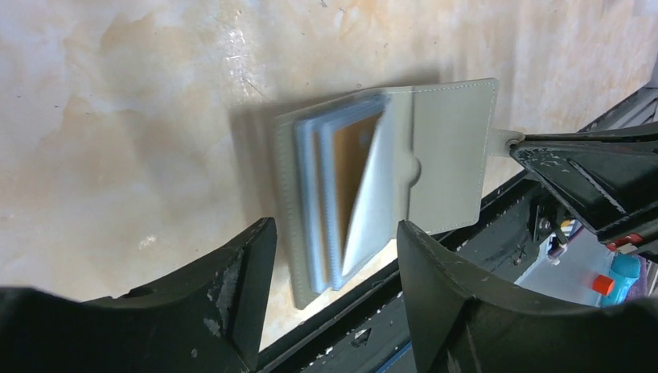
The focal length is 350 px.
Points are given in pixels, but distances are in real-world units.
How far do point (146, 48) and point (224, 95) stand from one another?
0.034 meters

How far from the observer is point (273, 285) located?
0.652 feet

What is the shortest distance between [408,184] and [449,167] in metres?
0.029

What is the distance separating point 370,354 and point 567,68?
0.329 m

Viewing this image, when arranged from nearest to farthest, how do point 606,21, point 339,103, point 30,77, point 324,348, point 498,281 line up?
point 498,281 < point 30,77 < point 339,103 < point 324,348 < point 606,21

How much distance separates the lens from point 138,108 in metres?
0.133

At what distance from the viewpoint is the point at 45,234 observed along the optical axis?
12.7 cm

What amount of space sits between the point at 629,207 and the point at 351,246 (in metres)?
0.186

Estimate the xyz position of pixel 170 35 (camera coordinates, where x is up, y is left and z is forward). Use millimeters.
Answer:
(57, 60, 131)

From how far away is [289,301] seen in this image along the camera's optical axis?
21.0cm

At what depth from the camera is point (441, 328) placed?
8.5 cm

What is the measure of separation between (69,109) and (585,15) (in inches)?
16.52

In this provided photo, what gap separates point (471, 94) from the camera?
20.6 centimetres

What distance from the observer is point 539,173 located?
0.795ft

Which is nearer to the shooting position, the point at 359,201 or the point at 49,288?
the point at 49,288

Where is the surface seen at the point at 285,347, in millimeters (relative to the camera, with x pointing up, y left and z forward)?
(-105, 28, 228)

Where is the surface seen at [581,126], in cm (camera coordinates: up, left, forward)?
(7.1, -30.0, 40.5)

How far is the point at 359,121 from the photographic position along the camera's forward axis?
0.171m

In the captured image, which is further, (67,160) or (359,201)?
(359,201)

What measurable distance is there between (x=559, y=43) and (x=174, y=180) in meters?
0.349

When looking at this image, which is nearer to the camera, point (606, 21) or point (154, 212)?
point (154, 212)

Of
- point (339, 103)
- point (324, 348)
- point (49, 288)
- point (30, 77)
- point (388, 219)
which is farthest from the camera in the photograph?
point (324, 348)

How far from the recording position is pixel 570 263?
0.538 metres
